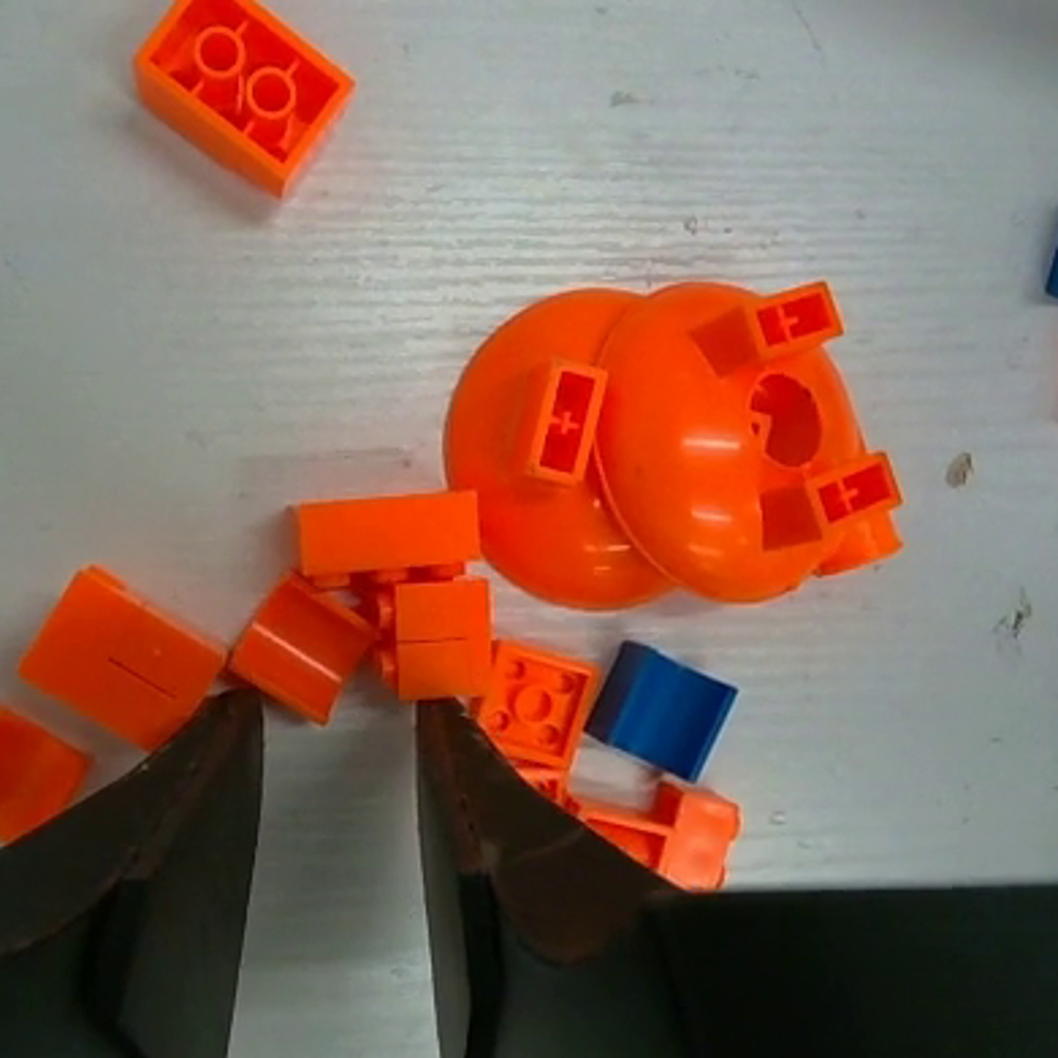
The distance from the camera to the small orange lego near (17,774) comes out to 14.4 centimeters.
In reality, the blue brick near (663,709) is 1.8 centimeters wide.
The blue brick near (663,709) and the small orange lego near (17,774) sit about 9.2 centimeters from each other.
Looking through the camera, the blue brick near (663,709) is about 15.8 centimeters away.
